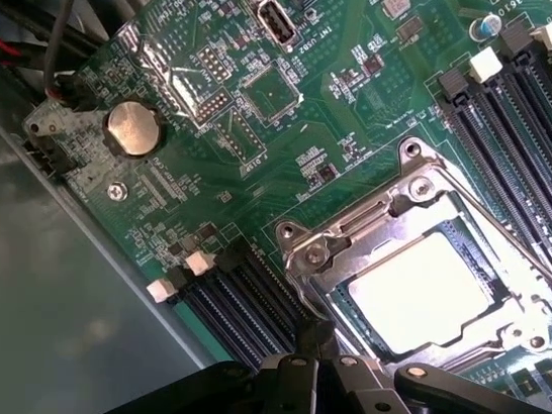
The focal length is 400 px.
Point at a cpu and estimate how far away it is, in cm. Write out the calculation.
Position in the image: (427, 292)
Edge pixels: (375, 329), (466, 266)
Size in pixels = sqrt((466 - 375)^2 + (329 - 266)^2) = 111 px
Actual size ≈ 4.2 cm
Depth = focal length * actual size / size in pixels = 400 * 4.2 / 111 = 15.1 cm
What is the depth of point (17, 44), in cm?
13.7
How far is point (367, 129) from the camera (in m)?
0.143
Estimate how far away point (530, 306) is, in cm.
15.3
